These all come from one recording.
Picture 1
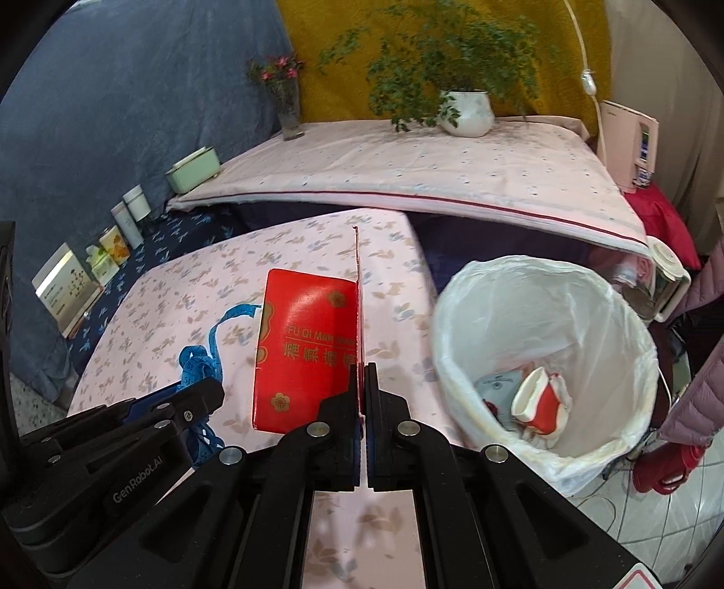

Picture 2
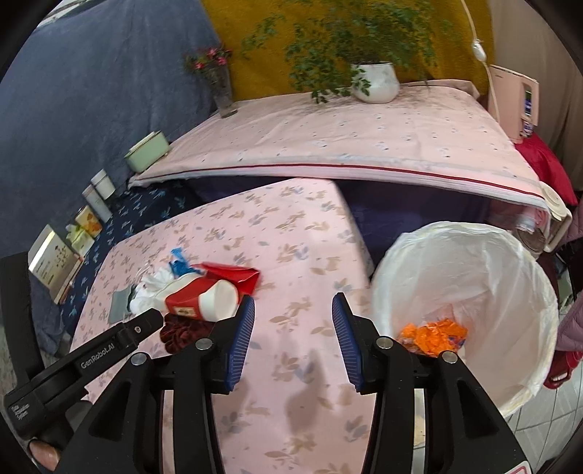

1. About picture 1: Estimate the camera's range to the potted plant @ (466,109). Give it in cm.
57.1 cm.
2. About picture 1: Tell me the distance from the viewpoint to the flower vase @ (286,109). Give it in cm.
96.0 cm.
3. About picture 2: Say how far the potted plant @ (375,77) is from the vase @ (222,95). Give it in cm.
77.7 cm.
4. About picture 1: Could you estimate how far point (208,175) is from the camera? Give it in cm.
83.8 cm.
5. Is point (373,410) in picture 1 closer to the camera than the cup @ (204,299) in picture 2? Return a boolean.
True
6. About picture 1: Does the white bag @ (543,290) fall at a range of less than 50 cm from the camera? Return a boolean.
True
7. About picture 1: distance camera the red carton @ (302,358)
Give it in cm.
12.3 cm.
